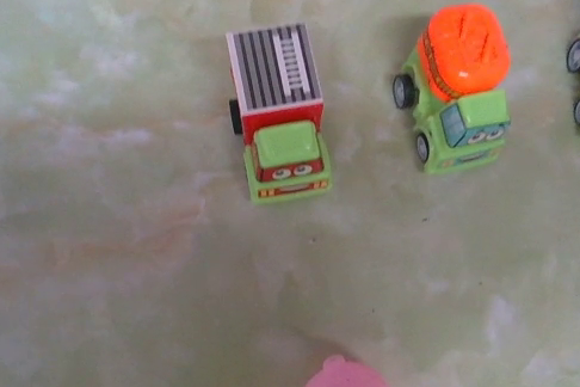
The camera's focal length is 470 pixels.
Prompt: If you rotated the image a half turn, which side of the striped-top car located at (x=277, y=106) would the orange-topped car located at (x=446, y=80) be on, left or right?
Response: Left

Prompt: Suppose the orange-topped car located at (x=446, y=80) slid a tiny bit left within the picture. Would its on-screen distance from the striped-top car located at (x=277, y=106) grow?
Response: No

